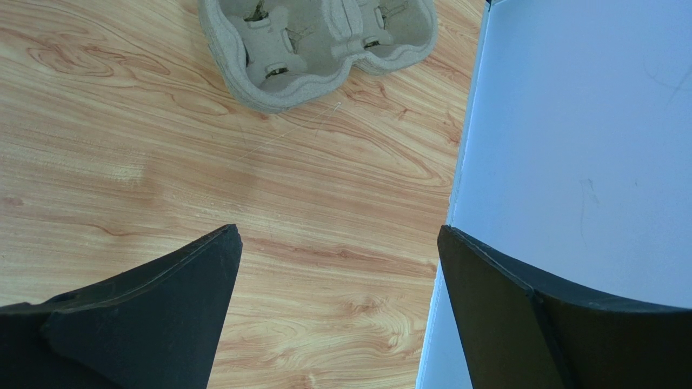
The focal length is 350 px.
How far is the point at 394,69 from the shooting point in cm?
31.1

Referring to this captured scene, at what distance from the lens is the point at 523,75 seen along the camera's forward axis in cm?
47.6

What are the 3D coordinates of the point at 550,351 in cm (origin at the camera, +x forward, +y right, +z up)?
(7.1, 4.3, -3.2)

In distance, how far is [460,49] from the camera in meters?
0.449

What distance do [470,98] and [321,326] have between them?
35.5 cm

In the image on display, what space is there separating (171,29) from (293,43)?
0.096m

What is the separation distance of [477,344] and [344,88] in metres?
0.295

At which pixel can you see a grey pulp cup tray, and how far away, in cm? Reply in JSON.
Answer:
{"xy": [317, 40], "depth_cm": 28.5}

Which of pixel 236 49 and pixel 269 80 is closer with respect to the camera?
pixel 236 49

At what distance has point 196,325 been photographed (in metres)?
0.105

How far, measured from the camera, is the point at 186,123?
278mm

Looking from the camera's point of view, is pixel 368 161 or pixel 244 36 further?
pixel 368 161

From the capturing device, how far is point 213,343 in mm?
120

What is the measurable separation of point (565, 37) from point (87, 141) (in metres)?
0.529

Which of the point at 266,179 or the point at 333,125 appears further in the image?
the point at 333,125

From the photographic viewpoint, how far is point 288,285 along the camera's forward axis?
0.333 meters

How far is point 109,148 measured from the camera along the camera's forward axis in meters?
0.251

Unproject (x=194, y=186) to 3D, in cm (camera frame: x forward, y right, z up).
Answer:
(28.4, -12.0, 0.5)
